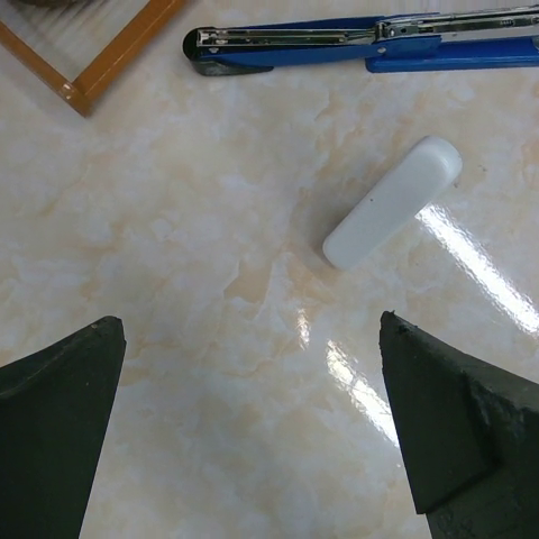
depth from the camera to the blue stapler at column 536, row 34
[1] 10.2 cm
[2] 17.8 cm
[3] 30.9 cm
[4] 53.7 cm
3
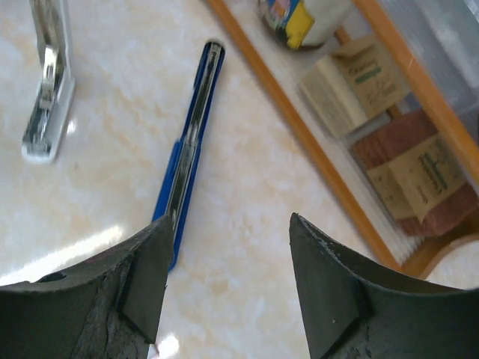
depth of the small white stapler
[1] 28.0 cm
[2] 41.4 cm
1
